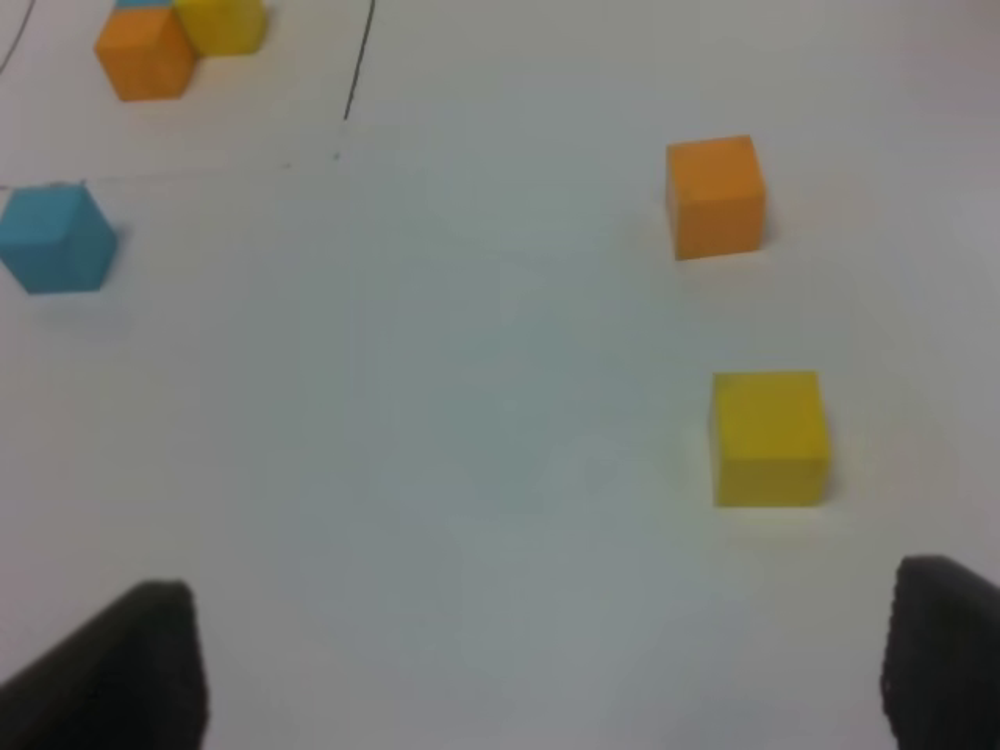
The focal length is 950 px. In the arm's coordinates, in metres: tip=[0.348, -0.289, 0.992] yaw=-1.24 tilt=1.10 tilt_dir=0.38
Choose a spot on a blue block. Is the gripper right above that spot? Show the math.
Blue block: pixel (57, 238)
Where the gripper would land: below the picture
Gap right in the picture ~ -0.210 m
Gap up in the picture ~ 0.275 m
Picture right, in the arm's axes = (cos(yaw), sin(yaw)) = (cos(-1.24), sin(-1.24)) = (0.325, -0.946)
Picture up, in the arm's axes = (-sin(yaw), cos(yaw)) = (0.946, 0.325)
Move = gap right * picture right + gap up * picture up = -0.210 * (0.325, -0.946) + 0.275 * (0.946, 0.325) = (0.192, 0.288) m
Goal = tip + move = (0.348, -0.289) + (0.192, 0.288) = (0.540, -0.001) m
Distance to move = sqrt(0.192**2 + 0.288**2) = 0.346 m
Lined up (within 0.02 m)? 0.346 >= 0.02, so no
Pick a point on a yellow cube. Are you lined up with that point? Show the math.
Yellow cube: pixel (769, 421)
Where the gripper would land: below the picture
Gap right in the picture ~ 0.086 m
Gap up in the picture ~ 0.155 m
Picture right, in the arm's axes = (cos(yaw), sin(yaw)) = (cos(-1.24), sin(-1.24)) = (0.325, -0.946)
Picture up, in the arm's axes = (-sin(yaw), cos(yaw)) = (0.946, 0.325)
Move = gap right * picture right + gap up * picture up = 0.086 * (0.325, -0.946) + 0.155 * (0.946, 0.325) = (0.175, -0.031) m
Goal = tip + move = (0.348, -0.289) + (0.175, -0.031) = (0.523, -0.320) m
Distance to move = sqrt(0.175**2 + (-0.031)**2) = 0.178 m
Lined up (within 0.02 m)? 0.178 >= 0.02, so no
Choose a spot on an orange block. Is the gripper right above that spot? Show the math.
Orange block: pixel (716, 199)
Where the gripper would land: below the picture
Gap right in the picture ~ 0.085 m
Gap up in the picture ~ 0.274 m
Picture right, in the arm's axes = (cos(yaw), sin(yaw)) = (cos(-1.24), sin(-1.24)) = (0.325, -0.946)
Picture up, in the arm's axes = (-sin(yaw), cos(yaw)) = (0.946, 0.325)
Move = gap right * picture right + gap up * picture up = 0.085 * (0.325, -0.946) + 0.274 * (0.946, 0.325) = (0.287, 0.009) m
Goal = tip + move = (0.348, -0.289) + (0.287, 0.009) = (0.635, -0.280) m
Distance to move = sqrt(0.287**2 + 0.009**2) = 0.287 m
Lined up (within 0.02 m)? 0.287 >= 0.02, so no
